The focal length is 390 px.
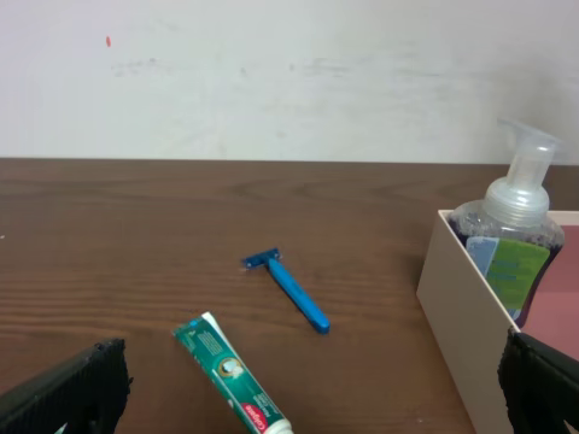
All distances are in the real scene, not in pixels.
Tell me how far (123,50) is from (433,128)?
458mm

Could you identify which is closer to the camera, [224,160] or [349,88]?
[349,88]

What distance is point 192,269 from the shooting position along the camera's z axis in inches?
15.36

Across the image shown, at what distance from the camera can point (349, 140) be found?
60.5cm

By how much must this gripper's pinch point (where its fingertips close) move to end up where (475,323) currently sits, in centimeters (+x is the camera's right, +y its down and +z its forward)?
(11.9, 3.6, 15.4)

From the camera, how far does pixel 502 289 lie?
0.299m

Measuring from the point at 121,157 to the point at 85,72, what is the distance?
0.126 m

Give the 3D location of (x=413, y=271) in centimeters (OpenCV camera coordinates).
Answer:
(12.6, 5.6, 39.4)

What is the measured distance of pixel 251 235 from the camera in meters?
0.443

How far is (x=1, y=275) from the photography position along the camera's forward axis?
0.375 metres

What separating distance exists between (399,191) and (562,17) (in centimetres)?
32.7

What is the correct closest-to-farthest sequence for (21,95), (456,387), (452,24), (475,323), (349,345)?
1. (475,323)
2. (456,387)
3. (349,345)
4. (452,24)
5. (21,95)

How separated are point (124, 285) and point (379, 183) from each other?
0.361 meters

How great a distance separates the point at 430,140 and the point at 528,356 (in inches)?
22.93

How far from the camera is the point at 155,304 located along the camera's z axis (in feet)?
1.138

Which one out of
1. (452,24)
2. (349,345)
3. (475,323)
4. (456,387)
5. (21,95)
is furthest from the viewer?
(21,95)

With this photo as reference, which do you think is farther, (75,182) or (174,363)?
(75,182)

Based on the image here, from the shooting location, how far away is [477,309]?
0.818ft

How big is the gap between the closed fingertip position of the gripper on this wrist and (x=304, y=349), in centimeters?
22.6

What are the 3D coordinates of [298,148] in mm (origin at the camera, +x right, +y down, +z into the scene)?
(15, -106, 610)

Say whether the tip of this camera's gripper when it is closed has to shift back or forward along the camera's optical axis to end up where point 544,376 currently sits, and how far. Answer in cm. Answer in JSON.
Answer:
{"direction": "back", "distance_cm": 2.6}

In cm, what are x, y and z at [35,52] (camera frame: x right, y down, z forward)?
(-33.4, -21.7, 52.6)

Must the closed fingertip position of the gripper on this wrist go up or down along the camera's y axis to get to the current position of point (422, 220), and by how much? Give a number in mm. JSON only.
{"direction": "up", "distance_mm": 30}

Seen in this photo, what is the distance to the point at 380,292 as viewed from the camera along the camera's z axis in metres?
0.367

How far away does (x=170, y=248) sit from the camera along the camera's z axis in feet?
1.367

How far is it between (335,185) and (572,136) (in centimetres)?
41.0

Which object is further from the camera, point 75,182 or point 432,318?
point 75,182
